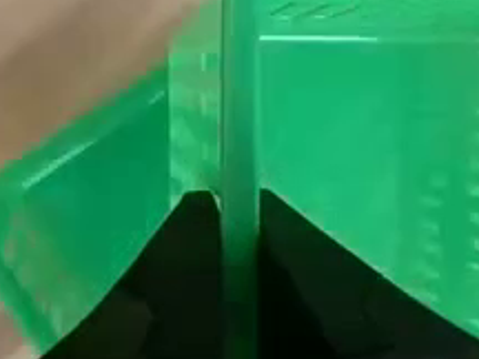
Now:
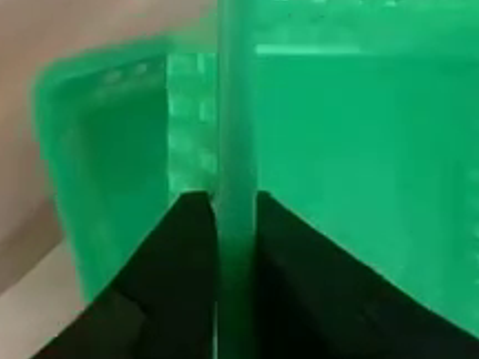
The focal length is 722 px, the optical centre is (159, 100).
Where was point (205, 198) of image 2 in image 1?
on the gripper
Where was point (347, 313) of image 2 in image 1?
on the gripper
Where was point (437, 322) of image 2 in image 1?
on the gripper
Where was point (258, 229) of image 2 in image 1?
on the gripper
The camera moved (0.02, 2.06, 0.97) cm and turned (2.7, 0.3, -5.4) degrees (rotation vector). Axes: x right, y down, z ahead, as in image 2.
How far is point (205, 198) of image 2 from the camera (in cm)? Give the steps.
Match in image 1: it moves with the camera, so can't triangulate
Depth by eye ≈ 10.2 cm
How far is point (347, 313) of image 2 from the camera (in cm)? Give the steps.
Match in image 1: it moves with the camera, so can't triangulate
Depth by eye ≈ 6.8 cm
